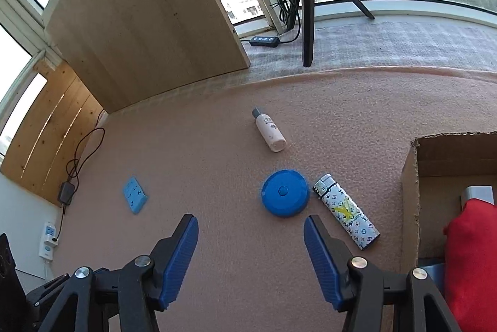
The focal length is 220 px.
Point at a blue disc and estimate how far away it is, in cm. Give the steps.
Location: (285, 193)
Endpoints: (261, 193), (309, 193)
Span in pixels = 309 - 261 = 48 px
Actual span ≈ 5.0 cm
Distance from the camera = focal length · actual span / span in pixels = 220 · 5.0 / 48 = 22.9 cm
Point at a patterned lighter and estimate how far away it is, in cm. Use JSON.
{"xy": [334, 197], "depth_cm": 19.5}
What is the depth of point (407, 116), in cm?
20.2
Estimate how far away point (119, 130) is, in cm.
51.4
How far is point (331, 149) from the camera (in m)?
0.23
